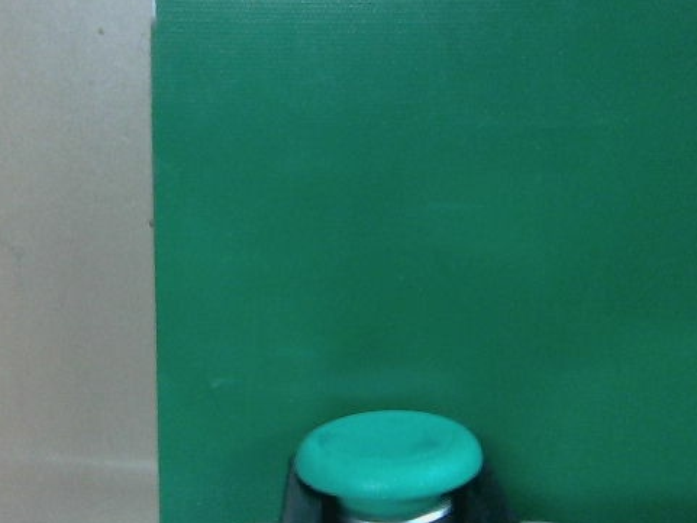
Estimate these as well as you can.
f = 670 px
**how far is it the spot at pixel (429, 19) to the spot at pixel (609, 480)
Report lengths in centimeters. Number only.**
11.9

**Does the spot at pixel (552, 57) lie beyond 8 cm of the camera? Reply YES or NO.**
YES.

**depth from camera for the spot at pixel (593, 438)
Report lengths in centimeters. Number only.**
16.5

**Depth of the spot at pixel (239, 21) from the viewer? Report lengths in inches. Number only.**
6.2

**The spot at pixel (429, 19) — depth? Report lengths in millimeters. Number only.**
154

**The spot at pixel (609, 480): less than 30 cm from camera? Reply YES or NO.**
YES.

